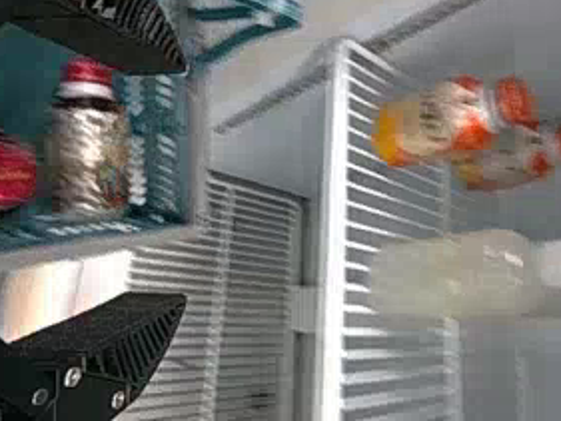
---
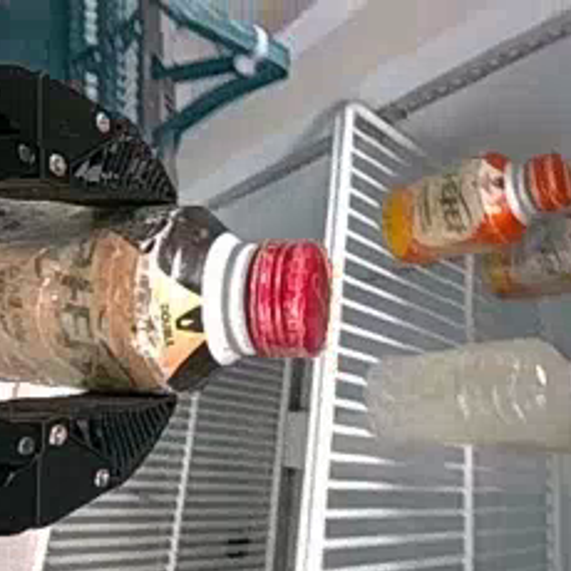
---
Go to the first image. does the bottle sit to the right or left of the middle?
Right

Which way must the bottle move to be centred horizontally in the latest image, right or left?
Left

